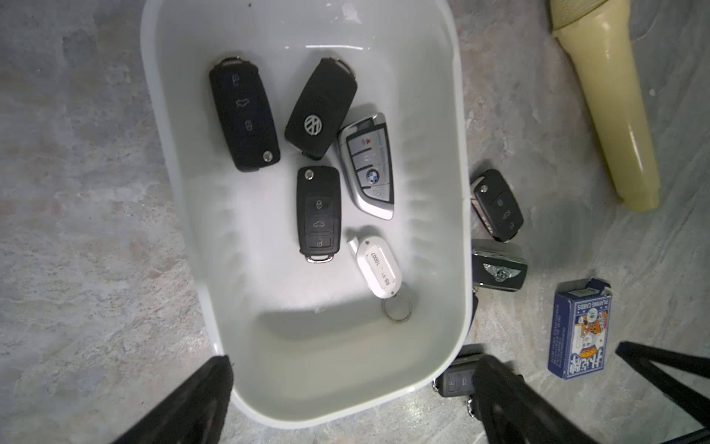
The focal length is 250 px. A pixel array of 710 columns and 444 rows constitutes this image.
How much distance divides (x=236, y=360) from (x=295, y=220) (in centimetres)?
9.7

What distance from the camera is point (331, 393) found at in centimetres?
17.1

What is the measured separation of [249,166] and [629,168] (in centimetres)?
36.5

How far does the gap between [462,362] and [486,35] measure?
28.5cm

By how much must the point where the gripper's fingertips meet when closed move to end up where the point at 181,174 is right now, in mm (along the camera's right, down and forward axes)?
(-83, -74, 26)

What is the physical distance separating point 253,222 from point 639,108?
0.364 meters

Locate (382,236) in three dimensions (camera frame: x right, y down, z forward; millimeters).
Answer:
(28, 10, 218)

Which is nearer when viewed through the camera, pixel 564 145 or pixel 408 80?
pixel 408 80

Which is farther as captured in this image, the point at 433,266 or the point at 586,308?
the point at 586,308

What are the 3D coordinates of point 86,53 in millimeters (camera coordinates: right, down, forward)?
(-165, -101, 155)

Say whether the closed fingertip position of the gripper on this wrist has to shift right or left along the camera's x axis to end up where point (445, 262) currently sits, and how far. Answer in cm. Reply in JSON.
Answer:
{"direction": "right", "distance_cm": 7.4}

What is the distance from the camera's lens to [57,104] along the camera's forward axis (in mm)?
155

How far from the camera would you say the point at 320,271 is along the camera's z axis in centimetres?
21.0

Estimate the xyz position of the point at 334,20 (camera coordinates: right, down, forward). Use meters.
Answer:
(-0.011, -0.129, 0.167)

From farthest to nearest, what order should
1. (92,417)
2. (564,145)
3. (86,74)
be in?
(564,145) → (92,417) → (86,74)

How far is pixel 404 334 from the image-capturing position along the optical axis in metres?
0.209

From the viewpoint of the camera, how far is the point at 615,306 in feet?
1.016

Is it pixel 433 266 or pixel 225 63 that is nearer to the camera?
pixel 225 63

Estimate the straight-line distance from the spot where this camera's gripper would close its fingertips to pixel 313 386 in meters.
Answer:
0.105

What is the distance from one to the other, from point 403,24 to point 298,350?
0.239 m

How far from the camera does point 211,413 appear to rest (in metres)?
0.083

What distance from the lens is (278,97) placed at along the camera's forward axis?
18.2 centimetres

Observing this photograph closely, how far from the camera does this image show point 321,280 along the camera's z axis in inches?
8.31

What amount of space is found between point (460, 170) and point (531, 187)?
14.3 centimetres

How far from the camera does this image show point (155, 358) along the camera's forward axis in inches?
7.41

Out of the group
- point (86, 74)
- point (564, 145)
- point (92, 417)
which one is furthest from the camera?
point (564, 145)

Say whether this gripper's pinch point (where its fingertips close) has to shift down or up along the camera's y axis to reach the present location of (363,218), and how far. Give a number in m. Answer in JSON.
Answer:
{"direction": "up", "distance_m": 0.056}
